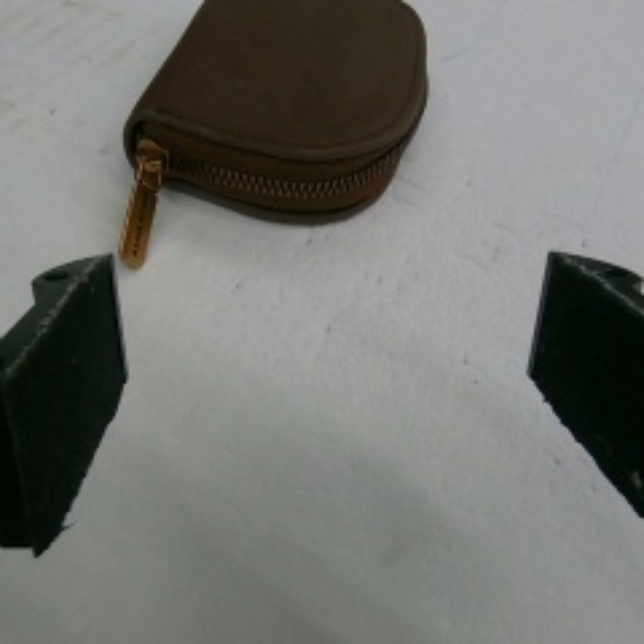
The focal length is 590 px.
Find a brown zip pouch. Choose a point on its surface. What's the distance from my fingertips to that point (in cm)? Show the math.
Where the fingertips would meet: pixel (327, 355), depth ≈ 11.2 cm
Brown zip pouch: pixel (275, 116), depth ≈ 17.0 cm
Forward = object depth - fingertip depth = 17.0 - 11.2 = 5.8 cm
Right of the fingertips ≈ -1.1 cm
Down from the fingertips ≈ -6.6 cm
Straight-line distance = √(forward² + right² + down²) = √(5.8² + (-1.1)² + (-6.6)²) = 8.9 cm
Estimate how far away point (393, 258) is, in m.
0.175
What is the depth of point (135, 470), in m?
0.133
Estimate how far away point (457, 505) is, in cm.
13.2
